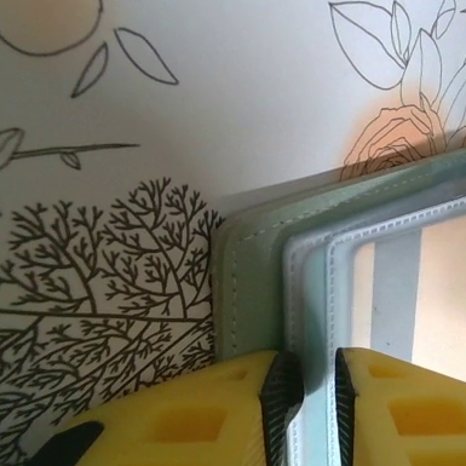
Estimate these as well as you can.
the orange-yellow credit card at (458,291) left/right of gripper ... Right.
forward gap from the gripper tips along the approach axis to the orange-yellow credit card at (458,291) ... 3 centimeters.
